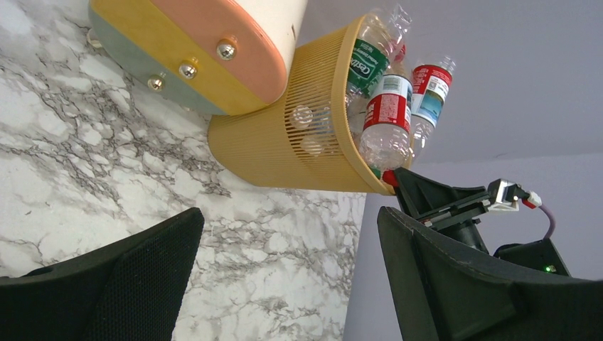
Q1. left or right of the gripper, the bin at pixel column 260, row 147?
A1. left

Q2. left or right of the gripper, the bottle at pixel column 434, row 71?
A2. right

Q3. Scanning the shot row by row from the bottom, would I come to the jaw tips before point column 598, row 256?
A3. no

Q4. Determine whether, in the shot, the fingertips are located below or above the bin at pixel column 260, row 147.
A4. below

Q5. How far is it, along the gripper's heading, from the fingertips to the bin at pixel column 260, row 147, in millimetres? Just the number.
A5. 263

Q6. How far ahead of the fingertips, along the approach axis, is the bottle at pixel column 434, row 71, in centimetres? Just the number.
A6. 33.8

